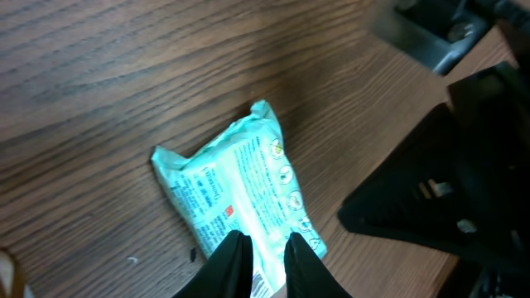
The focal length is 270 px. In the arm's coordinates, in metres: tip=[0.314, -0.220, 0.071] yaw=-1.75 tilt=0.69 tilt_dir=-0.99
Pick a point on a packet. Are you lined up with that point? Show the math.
Packet: pixel (230, 187)
Spot straight below the gripper: (210, 213)
Gap right in the image: about 0.012 m
Gap up in the image: about 0.013 m
Image right, in the arm's axes = (cos(yaw), sin(yaw)) = (cos(-1.75), sin(-1.75)) = (-0.178, -0.984)
Image up, in the arm's axes = (-sin(yaw), cos(yaw)) = (0.984, -0.178)
Move = gap right * image right + gap up * image up = 0.012 * (-0.178, -0.984) + 0.013 * (0.984, -0.178) = (0.011, -0.014) m
Goal = tip + move = (0.314, -0.220) + (0.011, -0.014) = (0.325, -0.234) m
Distance to move = sqrt(0.011^2 + (-0.014)^2) = 0.018 m
Lined up (within 0.02 m)? 0.018 < 0.02, so yes
